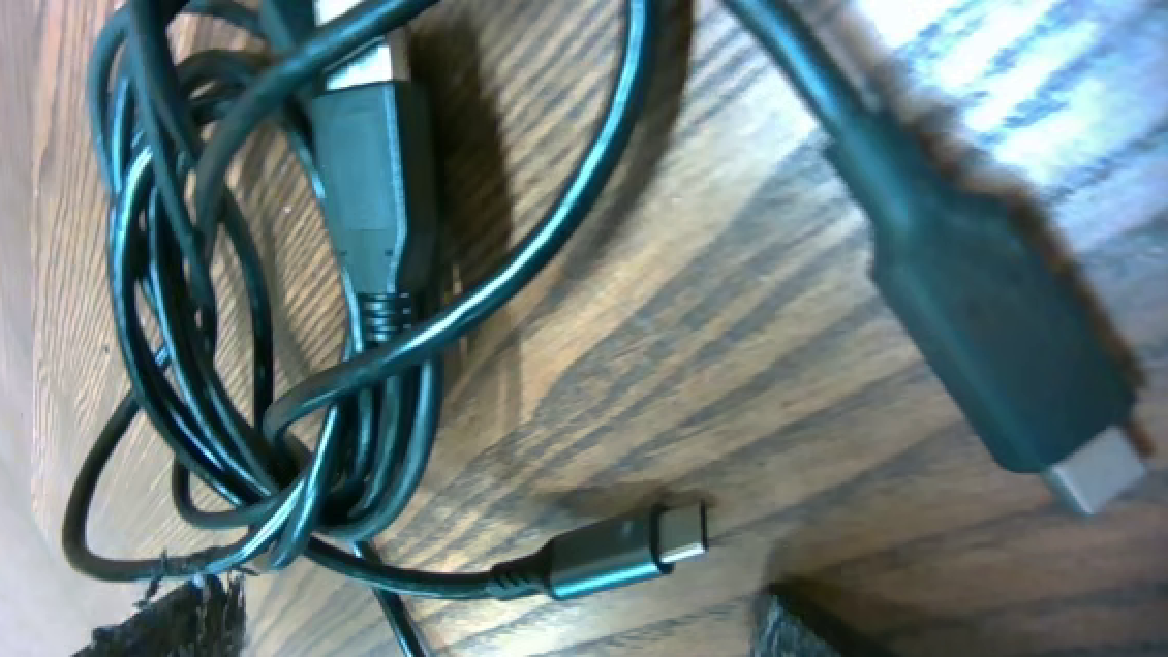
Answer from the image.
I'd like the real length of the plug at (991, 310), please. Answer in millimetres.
44 millimetres or so.

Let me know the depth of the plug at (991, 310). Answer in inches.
The camera is 2.4 inches from the plug at (991, 310).

